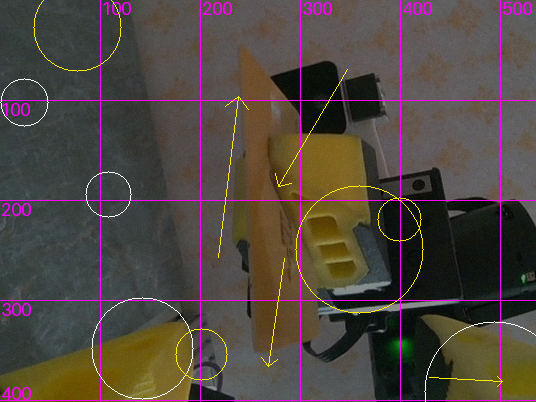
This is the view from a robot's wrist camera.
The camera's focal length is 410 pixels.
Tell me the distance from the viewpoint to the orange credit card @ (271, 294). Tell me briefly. The orange credit card @ (271, 294) sits about 11.1cm away.
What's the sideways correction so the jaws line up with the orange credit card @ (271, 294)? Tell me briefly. Probably 1.0cm to the left.
